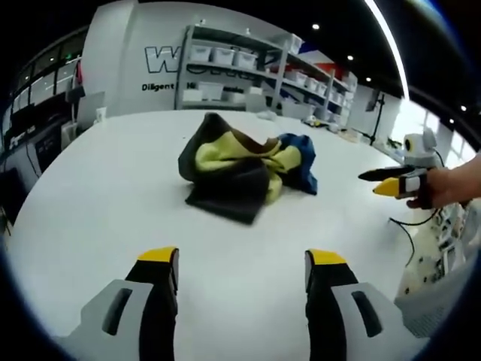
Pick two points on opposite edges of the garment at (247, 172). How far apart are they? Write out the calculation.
Physical size ≈ 12.2 cm
Opposite edges: (236, 220), (255, 142)
Size in the image = √((255 - 236)² + (220 - 142)²) = 80 px
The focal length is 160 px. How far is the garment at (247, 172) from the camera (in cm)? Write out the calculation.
Distance from the camera = focal length × physical size / size in the image = 160 × 12.2 / 80 = 24.4 cm
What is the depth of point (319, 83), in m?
2.679
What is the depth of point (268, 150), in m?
0.270
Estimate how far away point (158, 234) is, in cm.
16.4
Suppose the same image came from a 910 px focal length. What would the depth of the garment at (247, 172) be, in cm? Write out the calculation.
Distance from the camera = focal length × physical size / size in the image = 910 × 12.2 / 80 = 138.8 cm
